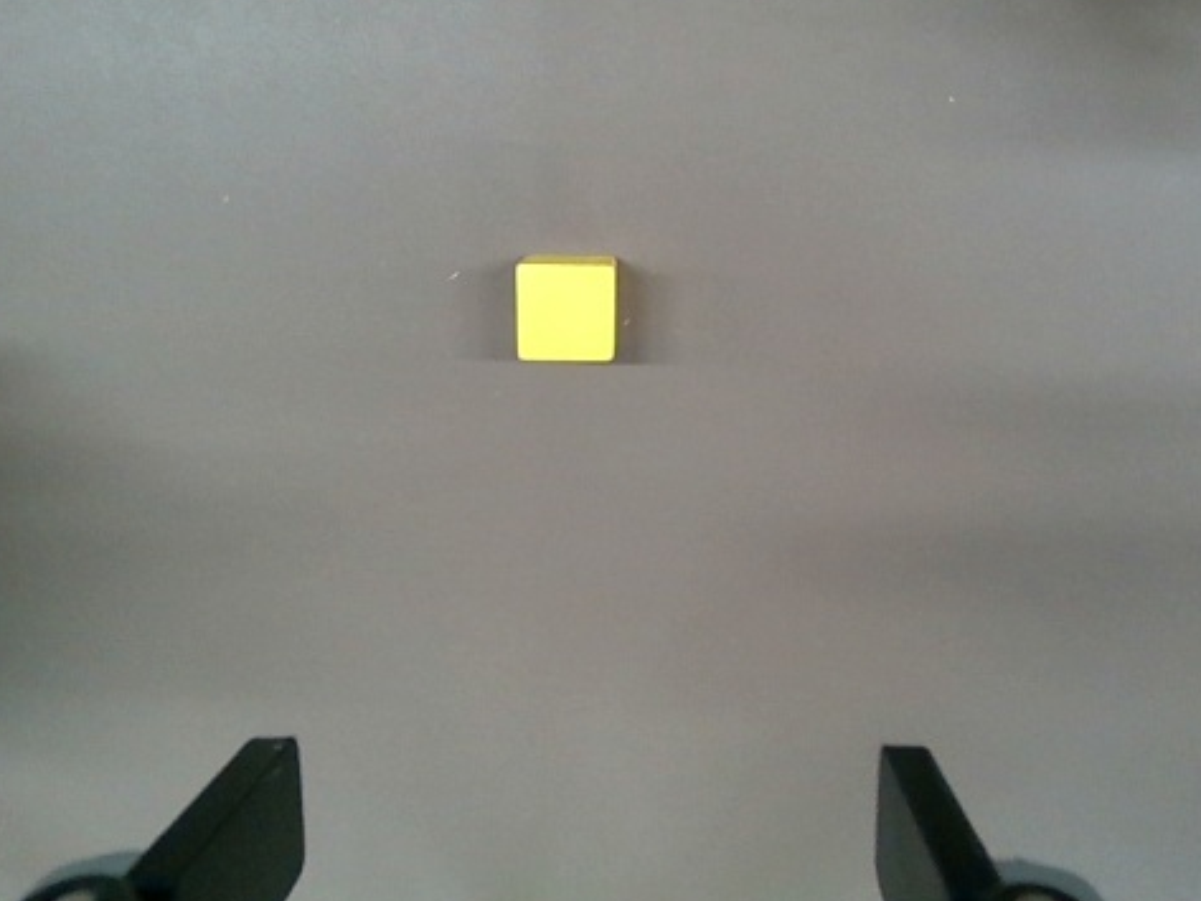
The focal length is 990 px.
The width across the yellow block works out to 5.0 cm.
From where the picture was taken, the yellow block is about 49.7 cm away.
